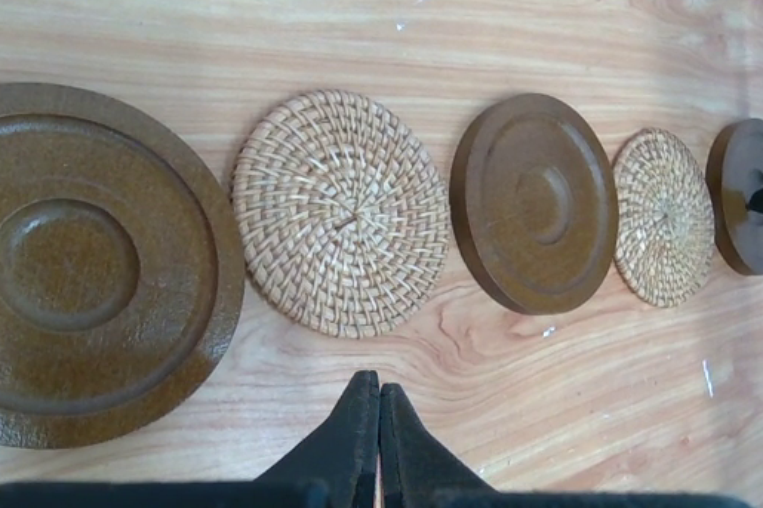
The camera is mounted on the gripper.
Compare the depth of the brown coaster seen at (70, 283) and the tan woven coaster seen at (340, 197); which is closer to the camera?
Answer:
The brown coaster.
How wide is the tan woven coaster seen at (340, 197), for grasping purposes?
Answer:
Approx. 97 mm.
